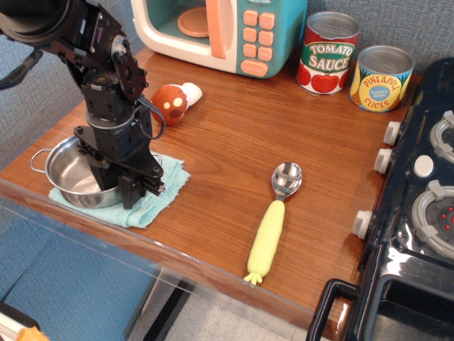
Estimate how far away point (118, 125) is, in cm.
35.1
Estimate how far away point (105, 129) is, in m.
0.350
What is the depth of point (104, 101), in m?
0.339
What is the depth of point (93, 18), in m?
0.276
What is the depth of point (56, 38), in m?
0.235
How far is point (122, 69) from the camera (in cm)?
31.5
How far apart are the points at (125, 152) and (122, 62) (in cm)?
9.6
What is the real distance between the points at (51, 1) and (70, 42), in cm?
3.8
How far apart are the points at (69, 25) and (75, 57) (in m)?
0.048
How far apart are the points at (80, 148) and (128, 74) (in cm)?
11.5
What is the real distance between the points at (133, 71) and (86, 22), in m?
0.064
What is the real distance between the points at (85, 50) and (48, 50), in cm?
2.6
